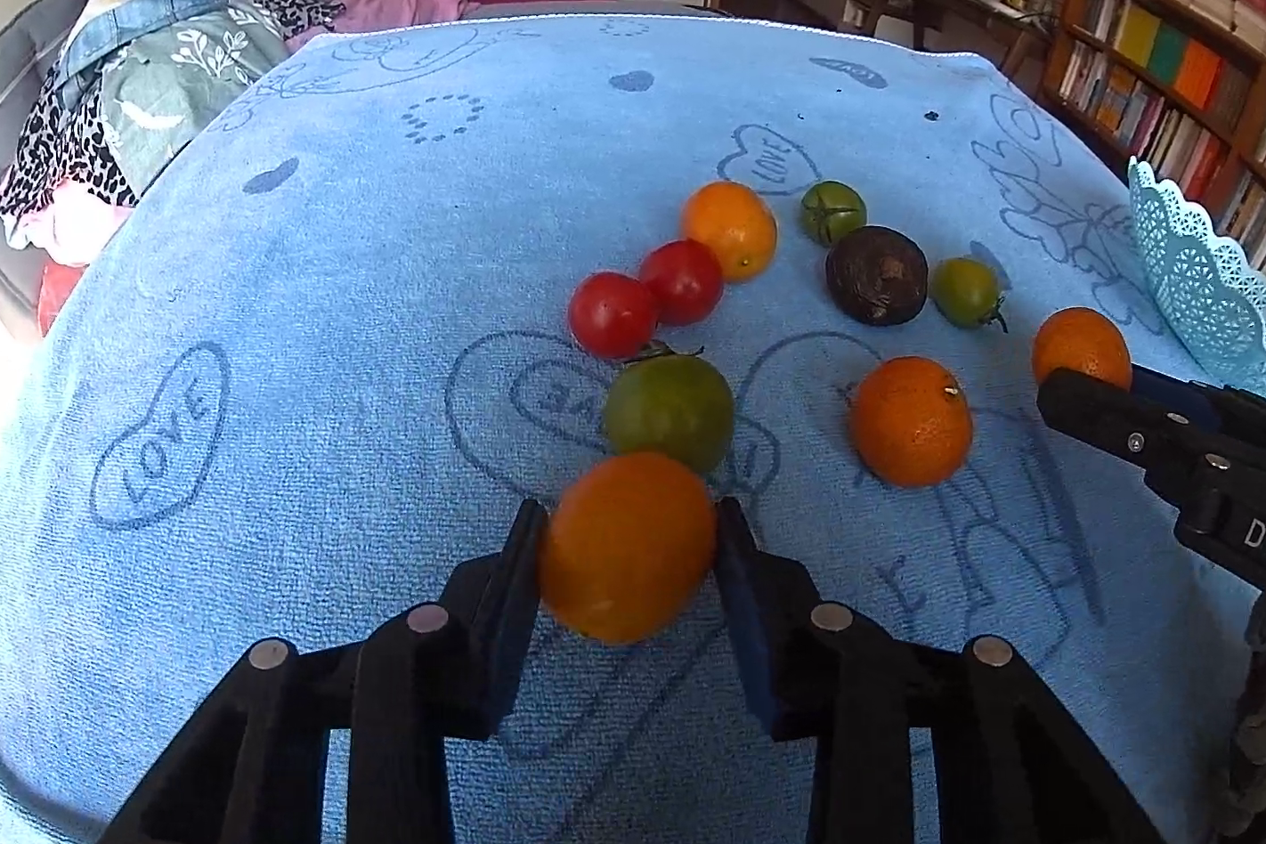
Input: Who is nearer to the camera, the blue towel @ (305, 391) or the dark brown fruit?
Output: The blue towel
Input: What would you say the width of the orange tomato @ (627, 547) is in centimetres? Round it. Don't use digits.
Output: Three centimetres
Input: Depth of the orange tomato @ (627, 547) from the viewer in centimetres? Round it. Don't use digits.
Output: Ten centimetres
